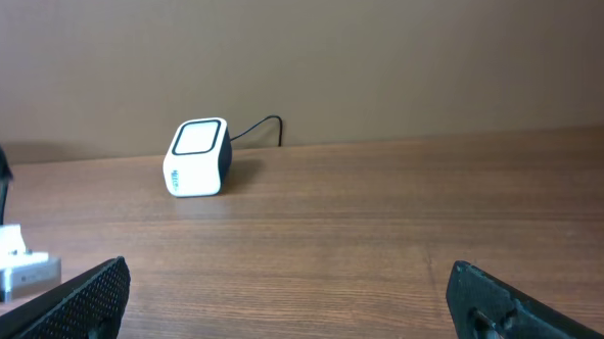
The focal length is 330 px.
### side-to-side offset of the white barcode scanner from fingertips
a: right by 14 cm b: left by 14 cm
b

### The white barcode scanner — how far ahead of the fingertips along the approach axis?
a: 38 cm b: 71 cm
a

